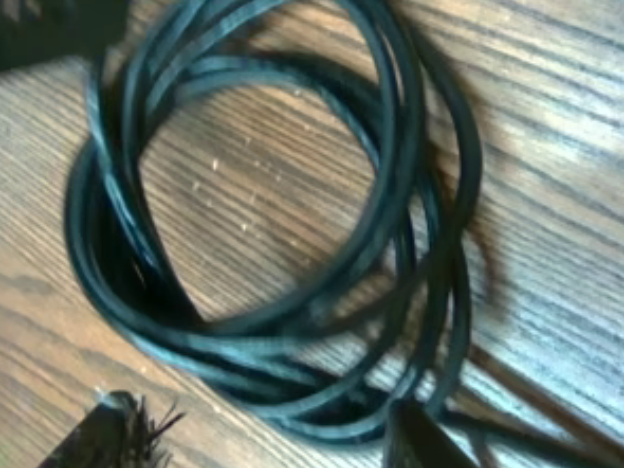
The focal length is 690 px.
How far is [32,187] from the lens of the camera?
24.7 centimetres

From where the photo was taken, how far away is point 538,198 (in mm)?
150

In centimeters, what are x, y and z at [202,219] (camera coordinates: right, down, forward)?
(-3.3, -0.5, 20.5)

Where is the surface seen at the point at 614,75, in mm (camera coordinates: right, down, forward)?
(59, -31, 135)

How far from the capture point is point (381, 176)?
6.08 inches

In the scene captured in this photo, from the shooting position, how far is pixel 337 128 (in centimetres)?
17.2

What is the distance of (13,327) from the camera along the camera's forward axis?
278 mm

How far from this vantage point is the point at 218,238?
0.667 ft

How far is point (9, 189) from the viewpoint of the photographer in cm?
25.5

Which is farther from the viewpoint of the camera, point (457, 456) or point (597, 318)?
point (597, 318)

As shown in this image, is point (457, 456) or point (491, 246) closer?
point (457, 456)

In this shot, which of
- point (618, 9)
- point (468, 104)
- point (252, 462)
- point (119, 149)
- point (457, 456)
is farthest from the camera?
point (252, 462)

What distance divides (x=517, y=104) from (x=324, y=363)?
0.080 metres

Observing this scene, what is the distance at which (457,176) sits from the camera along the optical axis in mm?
158

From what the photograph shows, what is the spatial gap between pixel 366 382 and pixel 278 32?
0.091 m

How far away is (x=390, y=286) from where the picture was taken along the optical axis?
0.163m

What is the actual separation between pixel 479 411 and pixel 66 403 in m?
0.170

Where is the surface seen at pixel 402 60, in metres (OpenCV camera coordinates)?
(0.020, -0.039, 0.150)

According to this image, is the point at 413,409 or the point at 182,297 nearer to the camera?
the point at 413,409

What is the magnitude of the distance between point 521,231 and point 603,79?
37mm

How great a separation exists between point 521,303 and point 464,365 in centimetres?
2.1

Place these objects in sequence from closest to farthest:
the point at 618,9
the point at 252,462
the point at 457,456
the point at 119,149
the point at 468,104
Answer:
the point at 457,456 < the point at 618,9 < the point at 468,104 < the point at 119,149 < the point at 252,462

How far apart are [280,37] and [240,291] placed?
0.246ft
